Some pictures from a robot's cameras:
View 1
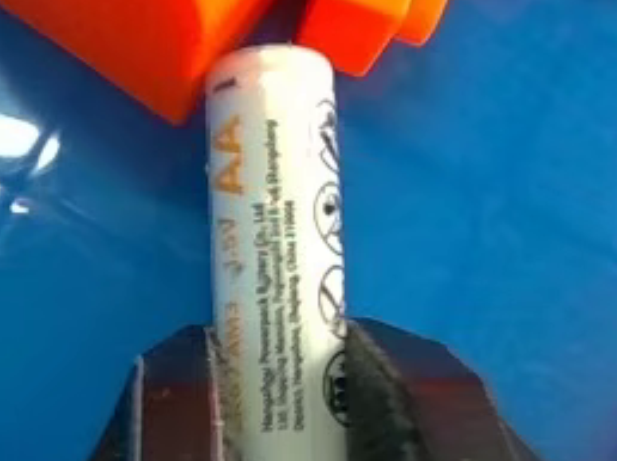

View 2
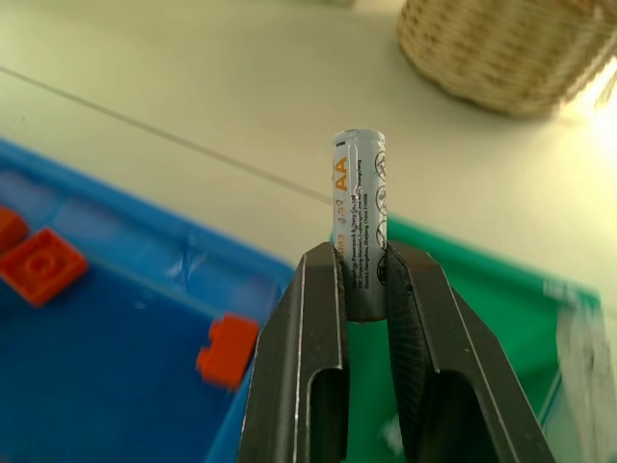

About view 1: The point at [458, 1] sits 12.9 cm from the camera.
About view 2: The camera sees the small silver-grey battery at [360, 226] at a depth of 9.0 cm.
